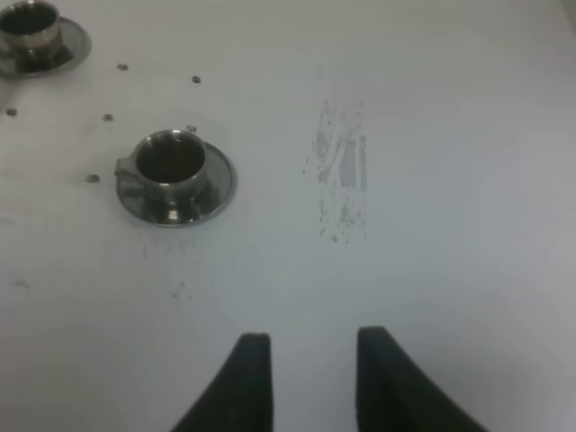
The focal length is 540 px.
<question>Of the spot at pixel (302, 286) and the spot at pixel (415, 47), is the latter farther from the camera? Yes or no?</question>
<answer>yes</answer>
<question>Of the spot at pixel (508, 404) and the spot at pixel (85, 119), is the latter farther from the camera? Yes or no?</question>
<answer>yes</answer>
<question>Of the spot at pixel (157, 345) and the spot at pixel (106, 96), is the latter farther from the camera? Yes or no?</question>
<answer>yes</answer>
<question>Tell me the distance between the camera and the spot at pixel (476, 272). Reply in plain English.</question>
<answer>In camera coordinates, the spot at pixel (476, 272) has a depth of 427 mm.</answer>
<question>I want to know how far the spot at pixel (508, 404) is from the spot at pixel (476, 272). Reply in plain English.</question>
<answer>The 3D distance between the spot at pixel (508, 404) and the spot at pixel (476, 272) comes to 102 mm.</answer>
